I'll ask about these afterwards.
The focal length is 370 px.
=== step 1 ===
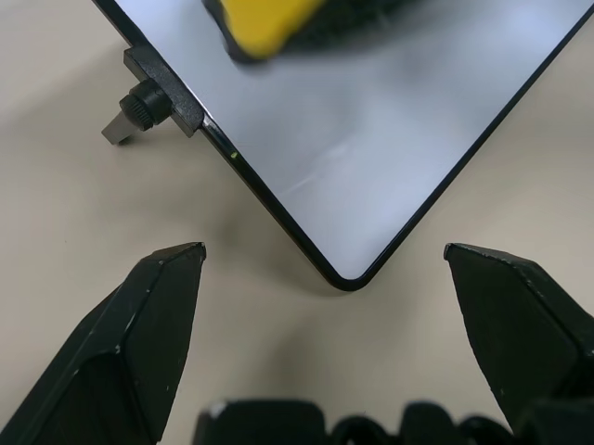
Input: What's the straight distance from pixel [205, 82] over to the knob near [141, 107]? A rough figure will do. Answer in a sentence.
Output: Going straight from pixel [205, 82] to the knob near [141, 107] covers 2 cm.
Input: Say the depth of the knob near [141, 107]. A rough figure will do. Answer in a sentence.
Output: From where the picture was taken, the knob near [141, 107] is about 11 cm away.
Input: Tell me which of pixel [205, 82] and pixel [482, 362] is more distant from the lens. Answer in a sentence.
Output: From the camera's viewpoint, the farther of pixel [205, 82] and pixel [482, 362] is pixel [205, 82].
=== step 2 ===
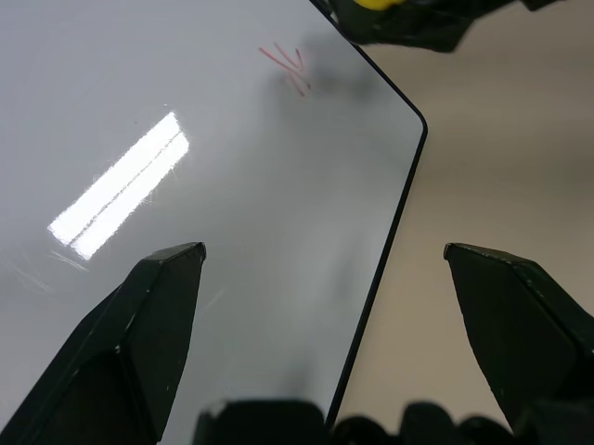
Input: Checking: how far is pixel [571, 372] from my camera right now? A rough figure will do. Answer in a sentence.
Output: Relative to the camera, pixel [571, 372] sits at a depth of 6 cm.
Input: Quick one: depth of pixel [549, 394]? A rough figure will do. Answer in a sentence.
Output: The scene depth at pixel [549, 394] is 7 cm.
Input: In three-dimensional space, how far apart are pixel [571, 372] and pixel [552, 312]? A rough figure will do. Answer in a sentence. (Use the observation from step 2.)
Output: A straight line from pixel [571, 372] to pixel [552, 312] would be 1 cm long.
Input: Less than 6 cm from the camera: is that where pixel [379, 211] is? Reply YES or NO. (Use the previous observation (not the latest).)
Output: NO
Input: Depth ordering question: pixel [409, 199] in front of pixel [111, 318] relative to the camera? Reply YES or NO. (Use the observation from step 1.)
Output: NO
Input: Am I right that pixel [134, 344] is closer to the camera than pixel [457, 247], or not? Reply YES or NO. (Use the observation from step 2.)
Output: YES
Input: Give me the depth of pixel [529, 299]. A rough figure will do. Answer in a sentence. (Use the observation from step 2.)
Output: Seen from the camera, pixel [529, 299] lies at a depth of 7 cm.
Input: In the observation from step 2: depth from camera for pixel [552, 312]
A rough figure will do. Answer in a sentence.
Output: As far as I can tell, pixel [552, 312] is 6 cm from the camera.
